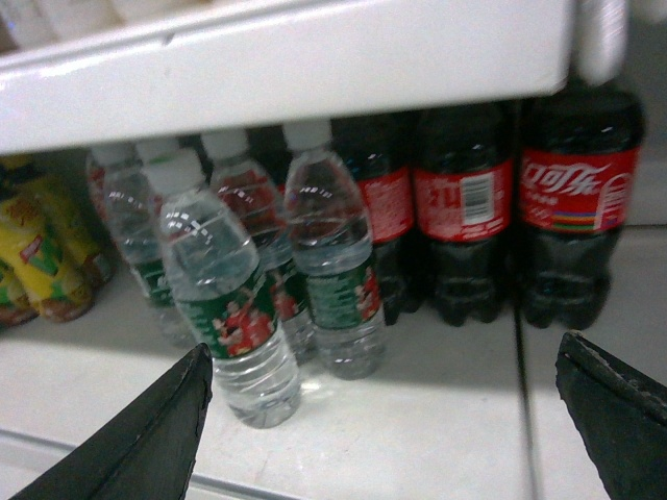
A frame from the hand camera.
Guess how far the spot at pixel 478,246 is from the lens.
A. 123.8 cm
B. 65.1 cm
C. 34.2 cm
C. 34.2 cm
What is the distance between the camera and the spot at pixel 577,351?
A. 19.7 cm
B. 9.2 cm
B. 9.2 cm
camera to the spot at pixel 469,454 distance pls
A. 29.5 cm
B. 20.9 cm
A. 29.5 cm
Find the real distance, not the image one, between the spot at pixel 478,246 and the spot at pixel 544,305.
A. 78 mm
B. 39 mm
A. 78 mm
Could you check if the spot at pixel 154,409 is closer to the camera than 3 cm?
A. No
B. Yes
A. No
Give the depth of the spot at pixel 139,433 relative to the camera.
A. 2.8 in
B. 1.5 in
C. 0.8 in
A. 2.8 in
